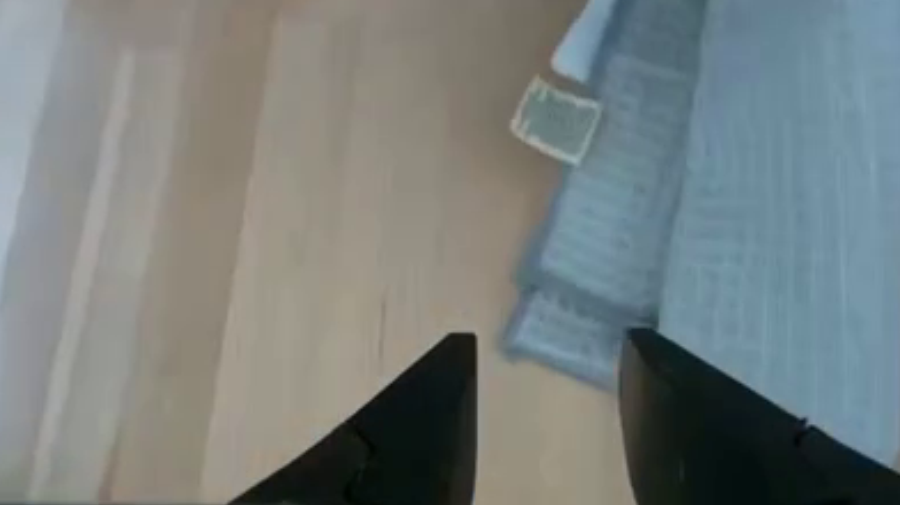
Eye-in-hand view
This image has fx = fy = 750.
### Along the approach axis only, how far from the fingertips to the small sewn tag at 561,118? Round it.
19 cm

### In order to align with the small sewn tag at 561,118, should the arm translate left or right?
right

